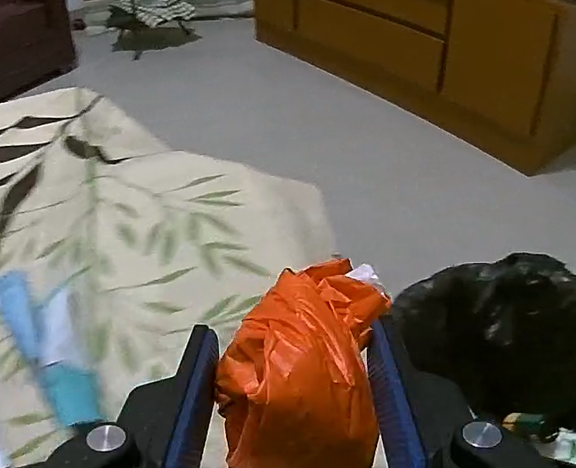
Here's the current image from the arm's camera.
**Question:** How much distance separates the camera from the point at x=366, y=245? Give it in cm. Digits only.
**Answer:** 115.1

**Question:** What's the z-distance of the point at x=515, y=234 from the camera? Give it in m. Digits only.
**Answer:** 1.162

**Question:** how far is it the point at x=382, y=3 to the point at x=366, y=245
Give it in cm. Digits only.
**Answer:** 82.9

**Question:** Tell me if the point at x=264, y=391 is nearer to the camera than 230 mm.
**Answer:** yes

